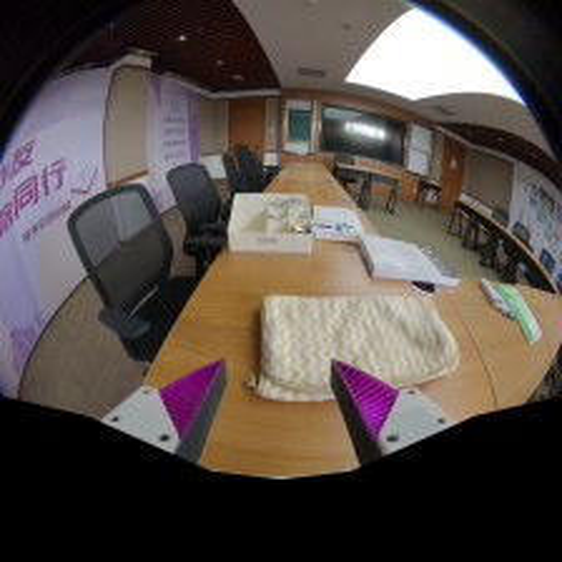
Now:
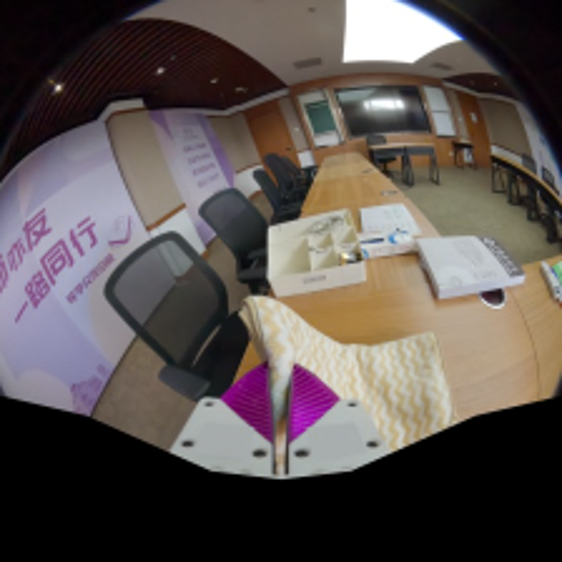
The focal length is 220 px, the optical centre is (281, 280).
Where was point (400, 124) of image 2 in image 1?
[373, 151]
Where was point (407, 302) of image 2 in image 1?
[345, 273]
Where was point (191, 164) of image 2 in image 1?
[165, 135]
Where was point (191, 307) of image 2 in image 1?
[138, 259]
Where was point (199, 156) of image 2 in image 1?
[174, 130]
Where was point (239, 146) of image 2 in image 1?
[213, 131]
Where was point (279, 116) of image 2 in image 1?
[261, 113]
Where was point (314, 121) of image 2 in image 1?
[292, 127]
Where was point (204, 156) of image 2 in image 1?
[179, 131]
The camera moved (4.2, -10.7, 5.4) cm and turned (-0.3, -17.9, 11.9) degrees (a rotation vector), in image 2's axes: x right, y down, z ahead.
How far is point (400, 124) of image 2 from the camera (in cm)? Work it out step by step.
Same point in image 1: (373, 151)
Lens distortion: too large to triangulate
Estimated depth ~ 365.4 cm
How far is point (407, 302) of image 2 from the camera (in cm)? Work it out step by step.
Same point in image 1: (345, 273)
Lens distortion: too large to triangulate
Estimated depth ~ 37.6 cm
